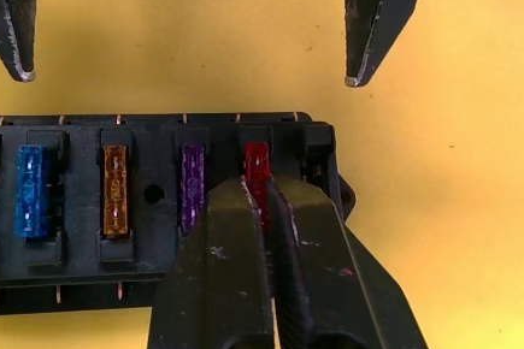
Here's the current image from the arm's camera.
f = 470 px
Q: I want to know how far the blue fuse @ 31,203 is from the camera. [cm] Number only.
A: 10.1
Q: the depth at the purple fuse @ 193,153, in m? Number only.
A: 0.113
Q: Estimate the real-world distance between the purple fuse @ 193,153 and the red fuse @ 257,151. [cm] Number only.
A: 1.5
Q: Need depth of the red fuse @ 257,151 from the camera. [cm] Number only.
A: 11.3
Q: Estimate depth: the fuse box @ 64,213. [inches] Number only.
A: 4.2
